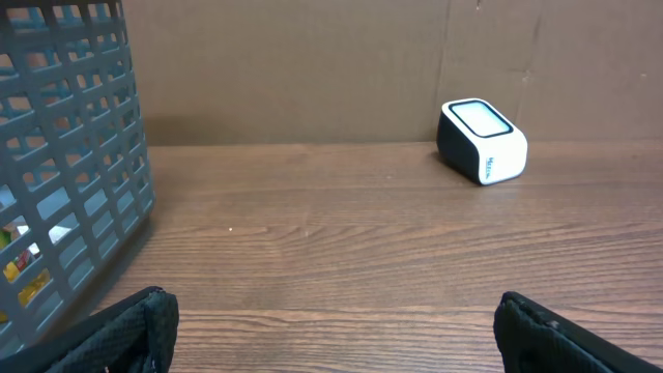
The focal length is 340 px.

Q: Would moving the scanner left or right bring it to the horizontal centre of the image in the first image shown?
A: Left.
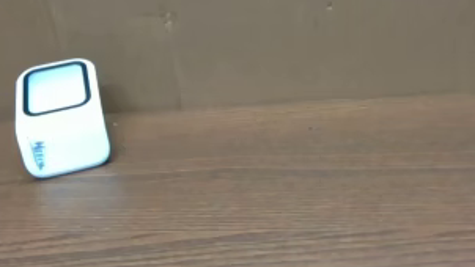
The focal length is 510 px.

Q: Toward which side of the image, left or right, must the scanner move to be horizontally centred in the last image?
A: Right.
